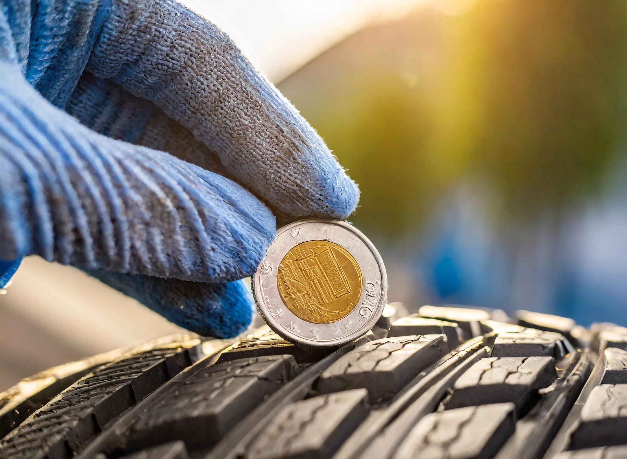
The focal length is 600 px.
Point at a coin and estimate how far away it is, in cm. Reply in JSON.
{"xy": [321, 283], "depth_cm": 11.9}
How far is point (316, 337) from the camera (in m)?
0.11
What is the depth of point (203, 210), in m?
0.10
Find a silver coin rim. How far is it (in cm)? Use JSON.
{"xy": [307, 340], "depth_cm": 11.3}
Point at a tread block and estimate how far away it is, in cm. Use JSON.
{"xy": [212, 401], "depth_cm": 8.9}
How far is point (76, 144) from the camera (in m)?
0.09
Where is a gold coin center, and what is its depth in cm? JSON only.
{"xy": [319, 281], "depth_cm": 11.9}
